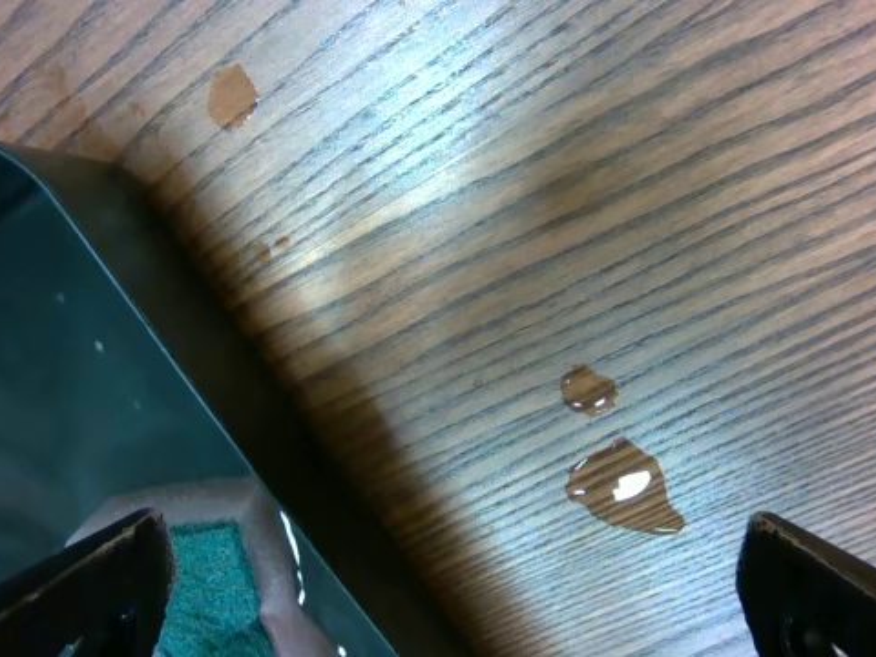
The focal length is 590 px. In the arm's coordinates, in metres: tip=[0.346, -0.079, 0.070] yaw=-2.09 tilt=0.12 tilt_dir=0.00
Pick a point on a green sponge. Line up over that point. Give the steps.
Green sponge: at (212, 570)
Where the gripper would land: (470, 363)
Error right in the image ≈ -0.068 m
Error up in the image ≈ -0.052 m
Image right, in the arm's axes = (cos(yaw), sin(yaw)) = (cos(-2.09), sin(-2.09)) = (-0.496, -0.868)
Image up, in the arm's axes = (-sin(yaw), cos(yaw)) = (0.868, -0.496)
Move = error right × image right + error up × image up = -0.068 × (-0.496, -0.868) + (-0.052) × (0.868, -0.496) = (-0.011, 0.085) m
Target = tip + move = (0.346, -0.079) + (-0.011, 0.085) = (0.335, 0.006) m
Distance to move = √((-0.011)² + 0.085²) = 0.086 m
Already lined up (within 0.02 m)? 0.086 ≥ 0.02, so no
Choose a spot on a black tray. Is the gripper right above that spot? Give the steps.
Black tray: at (22, 329)
Where the gripper would land: (470, 363)
Error right in the image ≈ -0.132 m
Error up in the image ≈ 0.007 m
Image right, in the arm's axes = (cos(yaw), sin(yaw)) = (cos(-2.09), sin(-2.09)) = (-0.496, -0.868)
Image up, in the arm's axes = (-sin(yaw), cos(yaw)) = (0.868, -0.496)
Move = error right × image right + error up × image up = -0.132 × (-0.496, -0.868) + 0.007 × (0.868, -0.496) = (0.072, 0.111) m
Target = tip + move = (0.346, -0.079) + (0.072, 0.111) = (0.418, 0.032) m
Distance to move = √(0.072² + 0.111²) = 0.132 m
Lined up (within 0.02 m)? 0.132 ≥ 0.02, so no
